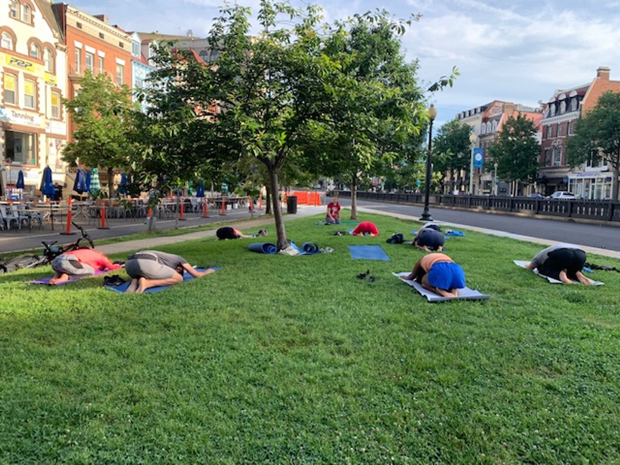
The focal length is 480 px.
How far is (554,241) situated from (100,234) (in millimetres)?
15109

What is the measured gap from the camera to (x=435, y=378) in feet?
13.2

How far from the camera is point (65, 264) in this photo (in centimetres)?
786

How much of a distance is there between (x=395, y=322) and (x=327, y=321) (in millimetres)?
811

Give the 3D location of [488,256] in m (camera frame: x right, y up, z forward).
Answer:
(4.06, -0.55, 10.91)

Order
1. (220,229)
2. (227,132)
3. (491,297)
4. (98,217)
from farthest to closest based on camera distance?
(98,217), (220,229), (227,132), (491,297)

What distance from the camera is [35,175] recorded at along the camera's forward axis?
33.1 meters

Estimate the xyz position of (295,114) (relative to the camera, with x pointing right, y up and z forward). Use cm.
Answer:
(-30, 237, 961)

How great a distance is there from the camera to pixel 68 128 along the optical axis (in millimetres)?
36406

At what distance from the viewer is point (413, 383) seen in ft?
13.0

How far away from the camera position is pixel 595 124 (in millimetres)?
45344

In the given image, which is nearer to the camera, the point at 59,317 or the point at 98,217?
the point at 59,317

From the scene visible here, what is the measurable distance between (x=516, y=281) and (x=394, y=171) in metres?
9.06

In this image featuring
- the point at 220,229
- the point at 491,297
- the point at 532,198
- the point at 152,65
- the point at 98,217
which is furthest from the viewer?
the point at 152,65

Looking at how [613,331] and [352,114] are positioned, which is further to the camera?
[352,114]

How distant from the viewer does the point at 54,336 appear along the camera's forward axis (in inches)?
197

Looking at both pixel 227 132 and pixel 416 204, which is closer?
pixel 227 132

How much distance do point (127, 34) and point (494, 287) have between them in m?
45.3

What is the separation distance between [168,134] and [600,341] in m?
7.56

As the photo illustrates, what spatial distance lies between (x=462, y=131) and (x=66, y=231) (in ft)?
227

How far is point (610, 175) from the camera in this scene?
51.5m

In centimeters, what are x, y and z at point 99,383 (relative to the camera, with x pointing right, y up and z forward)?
(-168, -121, 385)

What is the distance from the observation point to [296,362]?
14.3 ft
